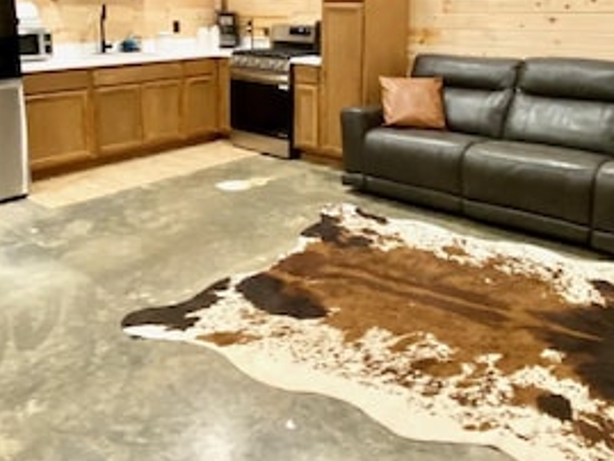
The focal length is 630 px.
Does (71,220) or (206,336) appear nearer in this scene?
(206,336)

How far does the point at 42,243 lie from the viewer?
3.60 meters

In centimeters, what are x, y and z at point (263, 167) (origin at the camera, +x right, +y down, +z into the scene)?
(-35, -54, 503)

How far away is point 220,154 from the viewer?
5429mm

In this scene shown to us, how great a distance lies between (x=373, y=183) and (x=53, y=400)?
2580mm

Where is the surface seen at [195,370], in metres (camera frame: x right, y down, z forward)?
(-0.42, 0.49, 2.49)

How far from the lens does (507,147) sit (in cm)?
378

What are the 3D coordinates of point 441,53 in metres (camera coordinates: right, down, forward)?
(1.03, -1.37, 4.62)

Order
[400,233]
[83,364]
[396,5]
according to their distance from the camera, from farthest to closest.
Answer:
[396,5] → [400,233] → [83,364]

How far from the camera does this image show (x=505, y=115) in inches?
164

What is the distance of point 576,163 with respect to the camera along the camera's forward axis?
3.45 metres

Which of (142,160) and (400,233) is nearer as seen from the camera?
(400,233)

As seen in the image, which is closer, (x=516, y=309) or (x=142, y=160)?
(x=516, y=309)

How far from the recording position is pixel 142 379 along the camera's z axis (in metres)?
2.44

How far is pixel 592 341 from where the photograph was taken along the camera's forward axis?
2653 mm

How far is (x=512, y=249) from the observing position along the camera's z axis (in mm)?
3518

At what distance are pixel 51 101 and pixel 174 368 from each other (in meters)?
2.87

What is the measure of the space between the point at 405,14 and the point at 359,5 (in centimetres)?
51

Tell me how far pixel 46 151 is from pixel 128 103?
30.2 inches

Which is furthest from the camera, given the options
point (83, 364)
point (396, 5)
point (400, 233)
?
point (396, 5)

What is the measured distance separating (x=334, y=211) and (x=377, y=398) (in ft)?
6.19

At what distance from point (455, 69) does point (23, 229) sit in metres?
3.02

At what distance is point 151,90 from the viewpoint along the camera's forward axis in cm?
515
